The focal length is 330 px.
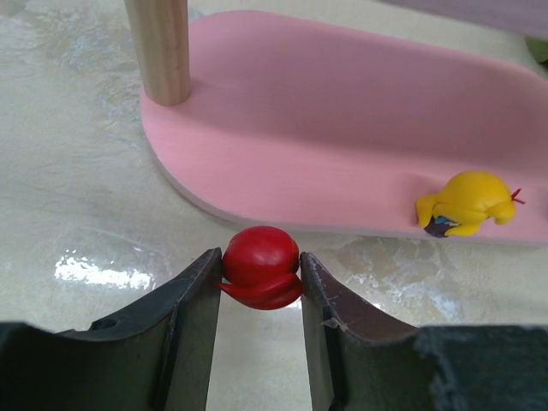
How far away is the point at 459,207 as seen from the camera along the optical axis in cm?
19.0

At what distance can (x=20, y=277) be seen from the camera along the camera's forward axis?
0.189 metres

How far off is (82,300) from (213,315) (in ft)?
0.381

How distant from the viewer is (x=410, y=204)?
0.231 m

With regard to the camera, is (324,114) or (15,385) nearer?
(15,385)

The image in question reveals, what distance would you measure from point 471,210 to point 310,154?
0.338 ft

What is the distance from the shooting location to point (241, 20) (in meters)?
0.255

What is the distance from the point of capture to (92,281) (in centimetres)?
19.7

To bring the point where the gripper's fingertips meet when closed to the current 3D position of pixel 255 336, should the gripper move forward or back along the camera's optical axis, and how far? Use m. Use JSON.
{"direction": "forward", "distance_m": 0.058}

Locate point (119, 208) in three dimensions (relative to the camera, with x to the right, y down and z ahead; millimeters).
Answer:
(-104, 0, 215)

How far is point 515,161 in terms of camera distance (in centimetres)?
27.0

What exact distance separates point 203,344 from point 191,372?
1.5 centimetres

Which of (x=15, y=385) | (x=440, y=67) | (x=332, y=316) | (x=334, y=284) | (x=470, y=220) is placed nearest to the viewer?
(x=15, y=385)

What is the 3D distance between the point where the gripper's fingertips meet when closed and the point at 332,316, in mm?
69

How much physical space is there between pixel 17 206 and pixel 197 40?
16.1cm

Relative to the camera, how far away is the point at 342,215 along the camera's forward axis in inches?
8.53

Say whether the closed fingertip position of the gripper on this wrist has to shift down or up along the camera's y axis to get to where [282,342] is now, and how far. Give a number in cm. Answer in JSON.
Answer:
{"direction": "down", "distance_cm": 6.0}

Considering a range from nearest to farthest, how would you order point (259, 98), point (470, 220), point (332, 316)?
1. point (332, 316)
2. point (470, 220)
3. point (259, 98)

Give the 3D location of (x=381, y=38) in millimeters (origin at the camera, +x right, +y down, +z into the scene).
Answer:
(88, -147, 285)

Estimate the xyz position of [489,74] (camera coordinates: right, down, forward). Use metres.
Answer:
(0.192, -0.122, 0.301)

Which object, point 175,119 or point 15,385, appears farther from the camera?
point 175,119

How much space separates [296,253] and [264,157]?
9.8 cm

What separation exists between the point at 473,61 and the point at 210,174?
0.871 feet

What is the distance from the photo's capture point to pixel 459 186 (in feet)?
0.632

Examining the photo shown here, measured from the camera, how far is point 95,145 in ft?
0.742

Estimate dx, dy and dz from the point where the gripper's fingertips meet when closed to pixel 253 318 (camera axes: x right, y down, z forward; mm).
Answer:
(-8, 45, 62)

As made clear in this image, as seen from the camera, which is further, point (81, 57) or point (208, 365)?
point (81, 57)
